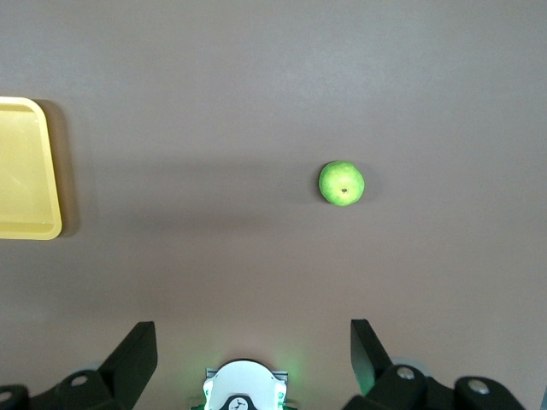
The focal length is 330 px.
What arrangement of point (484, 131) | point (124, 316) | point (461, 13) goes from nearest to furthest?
point (461, 13) < point (484, 131) < point (124, 316)

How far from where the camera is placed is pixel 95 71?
57.7cm

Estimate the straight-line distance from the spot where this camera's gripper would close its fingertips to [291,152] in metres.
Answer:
0.48

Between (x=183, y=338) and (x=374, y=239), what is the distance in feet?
1.53

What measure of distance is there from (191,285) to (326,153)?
0.39m

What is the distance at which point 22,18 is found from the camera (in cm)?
55.6

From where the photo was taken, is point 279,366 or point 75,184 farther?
point 279,366

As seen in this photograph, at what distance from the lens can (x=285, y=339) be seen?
2.372 feet

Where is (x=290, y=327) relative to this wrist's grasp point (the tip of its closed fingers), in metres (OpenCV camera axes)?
(0.043, 0.203, 0.551)

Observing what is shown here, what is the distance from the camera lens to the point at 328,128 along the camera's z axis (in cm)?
59.7

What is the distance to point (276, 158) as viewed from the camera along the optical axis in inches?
24.17

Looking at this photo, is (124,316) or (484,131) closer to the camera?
(484,131)

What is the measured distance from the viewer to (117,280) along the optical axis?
0.69 metres

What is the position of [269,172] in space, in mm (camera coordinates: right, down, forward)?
(-11, -63, 622)

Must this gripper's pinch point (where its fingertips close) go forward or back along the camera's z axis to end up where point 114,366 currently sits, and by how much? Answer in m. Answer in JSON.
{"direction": "back", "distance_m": 0.050}

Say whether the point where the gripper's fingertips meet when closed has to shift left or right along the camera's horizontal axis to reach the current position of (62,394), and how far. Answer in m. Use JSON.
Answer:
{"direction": "left", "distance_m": 0.053}

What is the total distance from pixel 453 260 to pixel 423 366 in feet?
0.85

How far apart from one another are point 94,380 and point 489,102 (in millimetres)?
686

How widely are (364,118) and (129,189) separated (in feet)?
1.51

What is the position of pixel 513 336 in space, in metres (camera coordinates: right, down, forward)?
(0.516, 0.282, 0.711)

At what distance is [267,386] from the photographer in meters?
0.70

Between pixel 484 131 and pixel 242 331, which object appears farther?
pixel 242 331

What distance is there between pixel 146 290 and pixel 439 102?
0.68m

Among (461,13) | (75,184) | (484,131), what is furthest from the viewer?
(75,184)

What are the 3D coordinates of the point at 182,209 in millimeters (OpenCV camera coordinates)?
(-181, 7, 644)

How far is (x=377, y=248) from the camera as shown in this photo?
0.66m

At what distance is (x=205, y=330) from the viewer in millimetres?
721
